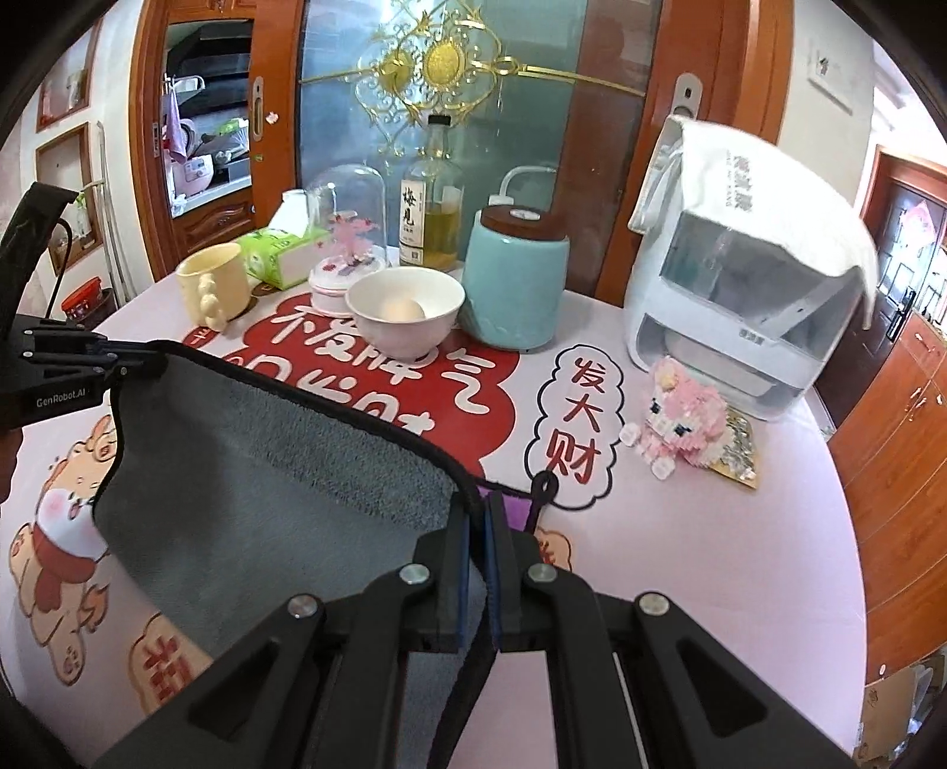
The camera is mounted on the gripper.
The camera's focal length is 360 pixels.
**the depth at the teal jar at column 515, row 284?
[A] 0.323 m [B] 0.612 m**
A

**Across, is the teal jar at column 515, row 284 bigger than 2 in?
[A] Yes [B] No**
A

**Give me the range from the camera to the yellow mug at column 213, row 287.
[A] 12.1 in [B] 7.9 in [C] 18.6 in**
A

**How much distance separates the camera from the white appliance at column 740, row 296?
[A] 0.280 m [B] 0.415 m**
A

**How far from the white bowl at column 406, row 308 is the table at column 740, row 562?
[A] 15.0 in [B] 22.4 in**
A

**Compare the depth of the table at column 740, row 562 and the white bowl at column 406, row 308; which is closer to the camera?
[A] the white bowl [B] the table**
B

